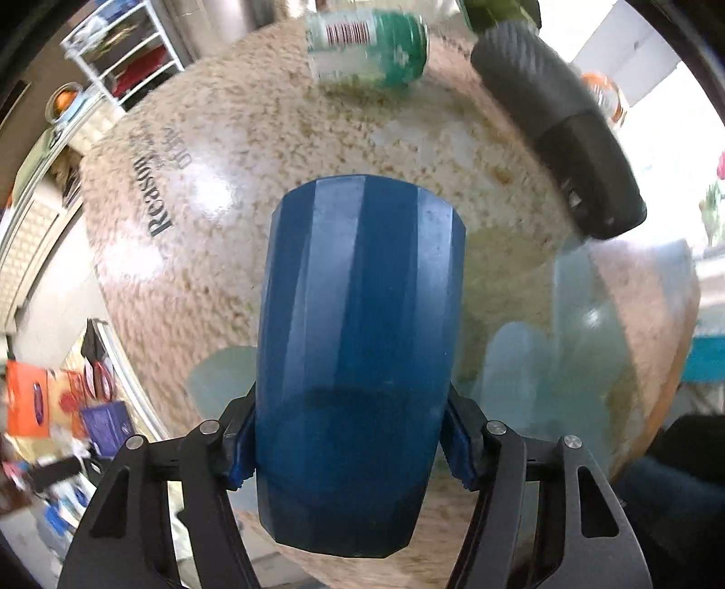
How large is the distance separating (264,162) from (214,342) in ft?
0.385

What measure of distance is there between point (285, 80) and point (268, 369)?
8.73 inches

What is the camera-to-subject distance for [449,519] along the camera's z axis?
0.140 metres

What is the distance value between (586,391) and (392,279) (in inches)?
8.05

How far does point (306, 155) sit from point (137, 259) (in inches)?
5.42

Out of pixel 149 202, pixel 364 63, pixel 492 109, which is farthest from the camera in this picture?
pixel 492 109

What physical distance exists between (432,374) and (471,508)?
15.2cm

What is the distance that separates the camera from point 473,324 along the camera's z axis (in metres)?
0.154

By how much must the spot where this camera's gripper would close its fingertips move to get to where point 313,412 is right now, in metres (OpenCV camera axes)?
(-0.011, -0.006, -0.064)

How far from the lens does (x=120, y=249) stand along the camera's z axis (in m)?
0.148

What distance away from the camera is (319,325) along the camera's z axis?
6.8 centimetres

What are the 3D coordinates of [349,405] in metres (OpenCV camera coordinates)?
(-0.002, 0.026, 0.066)

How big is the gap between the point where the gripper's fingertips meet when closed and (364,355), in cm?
6.7

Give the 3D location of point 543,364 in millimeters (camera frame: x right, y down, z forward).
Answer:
(125, 43, 153)

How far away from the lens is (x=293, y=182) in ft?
0.517

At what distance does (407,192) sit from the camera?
7.1cm

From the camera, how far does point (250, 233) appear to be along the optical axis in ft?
0.503

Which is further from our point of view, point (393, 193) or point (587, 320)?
point (587, 320)

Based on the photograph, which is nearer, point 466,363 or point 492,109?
point 466,363

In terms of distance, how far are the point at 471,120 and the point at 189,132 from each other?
0.221 meters

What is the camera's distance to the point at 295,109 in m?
0.164

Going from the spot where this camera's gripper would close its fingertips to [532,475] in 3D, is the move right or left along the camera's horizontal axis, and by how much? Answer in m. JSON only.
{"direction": "right", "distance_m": 0.053}

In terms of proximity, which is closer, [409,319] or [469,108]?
[409,319]

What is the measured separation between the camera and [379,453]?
0.222ft

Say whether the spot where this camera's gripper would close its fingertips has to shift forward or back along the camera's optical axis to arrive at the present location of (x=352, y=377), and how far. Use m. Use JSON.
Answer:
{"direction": "back", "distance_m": 0.064}

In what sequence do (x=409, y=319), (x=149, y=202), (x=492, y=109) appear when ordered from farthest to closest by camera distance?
1. (x=492, y=109)
2. (x=149, y=202)
3. (x=409, y=319)

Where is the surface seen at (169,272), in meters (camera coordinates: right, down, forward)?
(-0.120, -0.018, 0.149)
